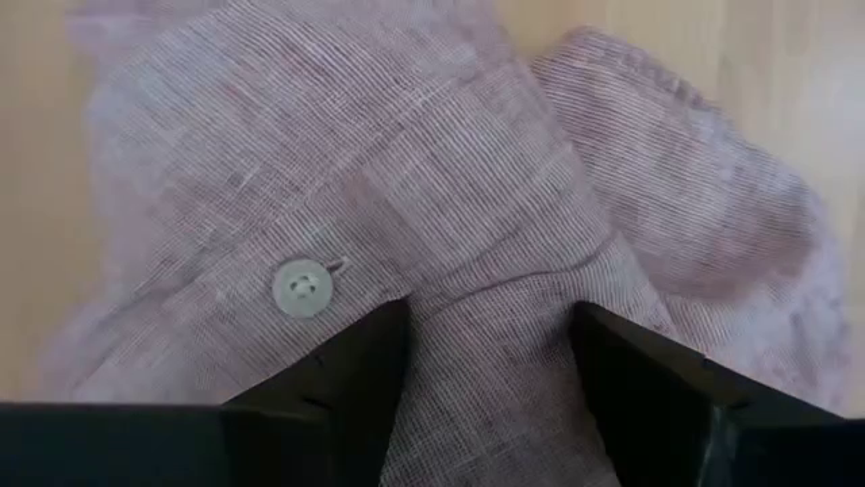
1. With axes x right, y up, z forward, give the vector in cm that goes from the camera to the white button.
(-3.3, -0.7, 10.7)
